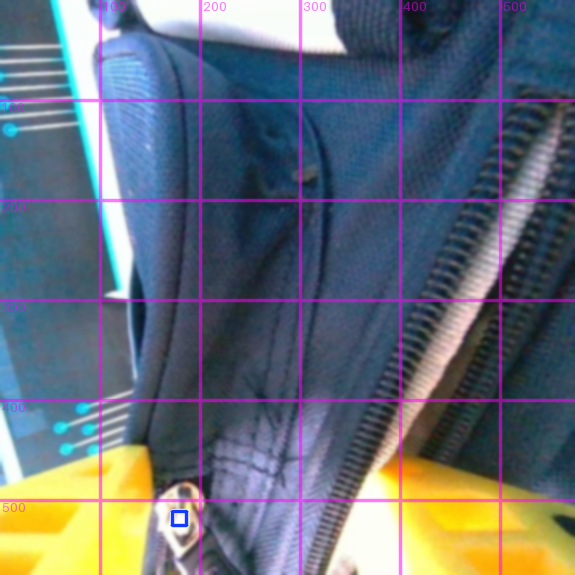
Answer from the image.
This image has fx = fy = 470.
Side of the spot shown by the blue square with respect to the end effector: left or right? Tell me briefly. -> Should be left.
